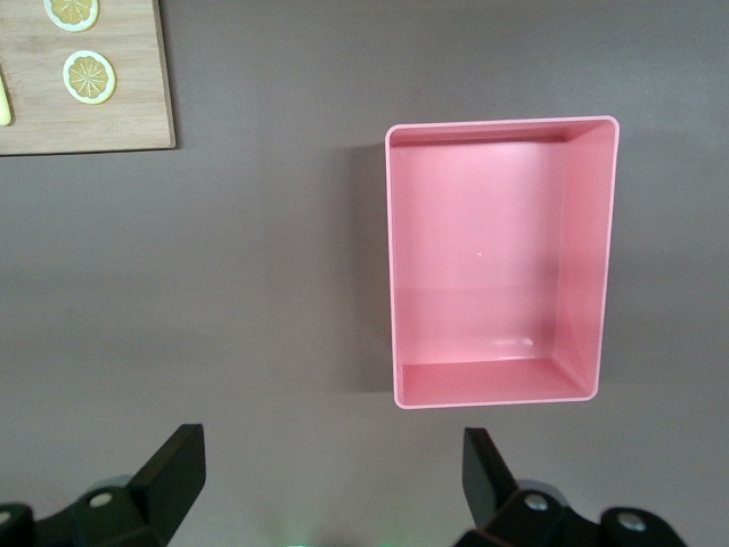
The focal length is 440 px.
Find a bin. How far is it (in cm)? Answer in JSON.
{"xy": [598, 252], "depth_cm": 49.6}
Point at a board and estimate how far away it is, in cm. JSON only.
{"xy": [115, 114], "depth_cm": 52.7}
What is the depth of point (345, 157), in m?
0.55
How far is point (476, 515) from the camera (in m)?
0.13
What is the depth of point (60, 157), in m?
0.55
